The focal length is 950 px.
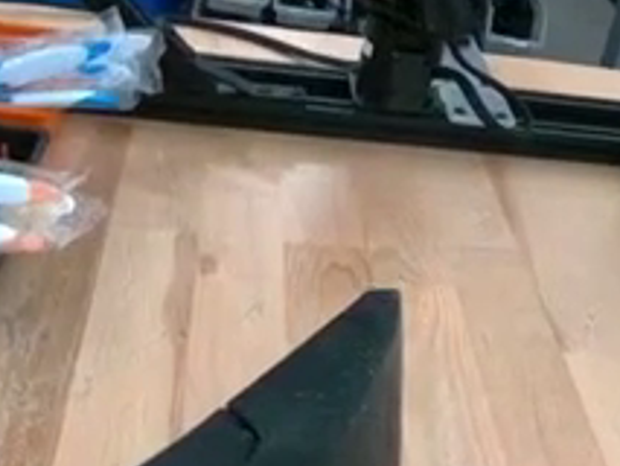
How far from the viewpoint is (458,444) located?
16.33 inches

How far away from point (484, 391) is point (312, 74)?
317 millimetres

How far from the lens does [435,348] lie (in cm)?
46.8

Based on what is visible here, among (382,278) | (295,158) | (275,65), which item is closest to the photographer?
(382,278)

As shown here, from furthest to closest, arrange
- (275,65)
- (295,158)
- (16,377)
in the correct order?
(275,65), (295,158), (16,377)

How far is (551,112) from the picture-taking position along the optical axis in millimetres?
693

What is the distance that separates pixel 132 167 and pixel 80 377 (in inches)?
7.18

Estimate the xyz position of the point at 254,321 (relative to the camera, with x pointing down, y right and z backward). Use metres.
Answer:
(0.043, -0.025, -0.470)

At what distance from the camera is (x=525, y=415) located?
435 millimetres

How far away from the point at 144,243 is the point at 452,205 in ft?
0.633

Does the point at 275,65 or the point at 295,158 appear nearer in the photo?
the point at 295,158

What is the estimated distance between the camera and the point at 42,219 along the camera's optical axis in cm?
39.5

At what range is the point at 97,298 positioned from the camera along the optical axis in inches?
18.58

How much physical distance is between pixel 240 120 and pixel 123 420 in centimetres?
27.7

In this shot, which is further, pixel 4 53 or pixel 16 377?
pixel 4 53

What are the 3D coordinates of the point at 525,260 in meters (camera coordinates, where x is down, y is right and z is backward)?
(0.016, 0.129, -0.547)

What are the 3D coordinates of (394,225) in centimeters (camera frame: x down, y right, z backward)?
(-0.5, 5.2, -56.0)

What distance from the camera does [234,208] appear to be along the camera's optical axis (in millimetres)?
554

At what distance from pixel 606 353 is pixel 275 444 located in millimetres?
445

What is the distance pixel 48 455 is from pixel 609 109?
19.34 inches

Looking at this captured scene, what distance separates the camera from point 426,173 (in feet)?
2.035

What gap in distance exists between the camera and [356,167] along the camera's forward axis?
61.3 centimetres

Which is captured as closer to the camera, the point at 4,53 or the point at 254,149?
the point at 4,53
